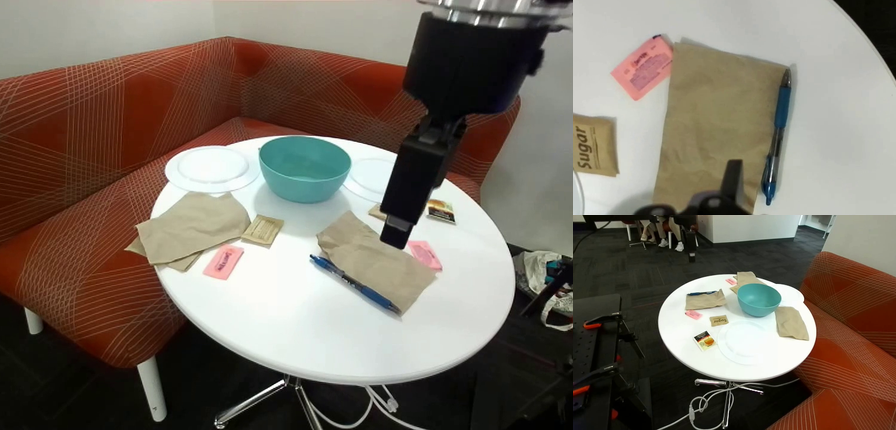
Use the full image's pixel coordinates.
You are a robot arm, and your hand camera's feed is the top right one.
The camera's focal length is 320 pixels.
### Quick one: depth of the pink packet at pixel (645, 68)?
0.286 meters.

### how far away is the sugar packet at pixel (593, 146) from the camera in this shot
0.306 meters.

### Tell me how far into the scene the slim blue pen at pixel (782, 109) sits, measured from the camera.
0.286 meters.

